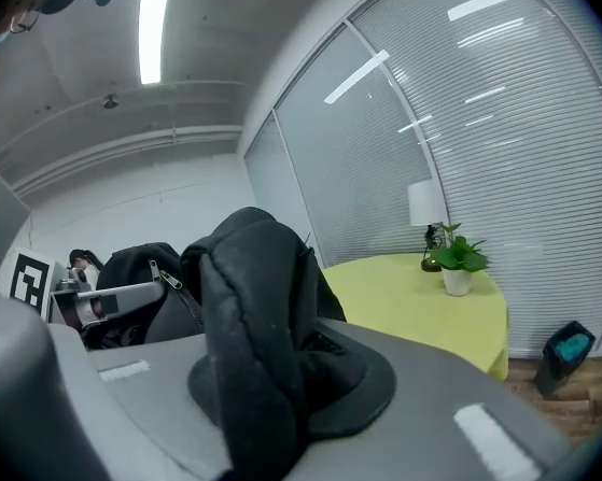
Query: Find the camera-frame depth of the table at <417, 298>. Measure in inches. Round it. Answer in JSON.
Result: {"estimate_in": 19}
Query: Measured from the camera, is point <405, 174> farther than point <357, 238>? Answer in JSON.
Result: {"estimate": false}
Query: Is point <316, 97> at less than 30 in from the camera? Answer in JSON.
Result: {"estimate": false}
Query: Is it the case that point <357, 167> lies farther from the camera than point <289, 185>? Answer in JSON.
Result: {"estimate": false}
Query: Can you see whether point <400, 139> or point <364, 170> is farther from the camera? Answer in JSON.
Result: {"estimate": "point <364, 170>"}
